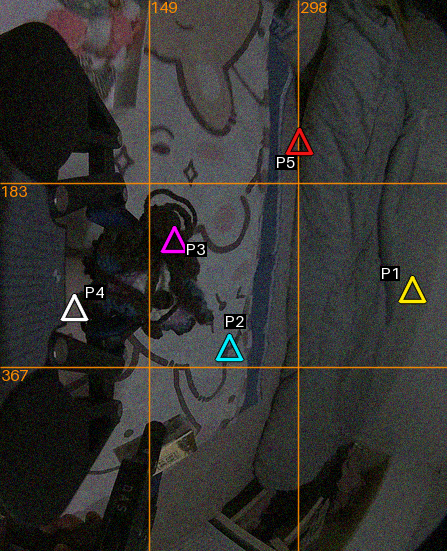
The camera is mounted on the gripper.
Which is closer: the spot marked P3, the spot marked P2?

the spot marked P3

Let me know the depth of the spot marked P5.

505 mm

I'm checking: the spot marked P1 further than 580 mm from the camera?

yep

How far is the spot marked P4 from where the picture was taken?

265 mm

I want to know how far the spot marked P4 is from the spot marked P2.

303 mm

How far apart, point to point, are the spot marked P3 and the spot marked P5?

532 mm

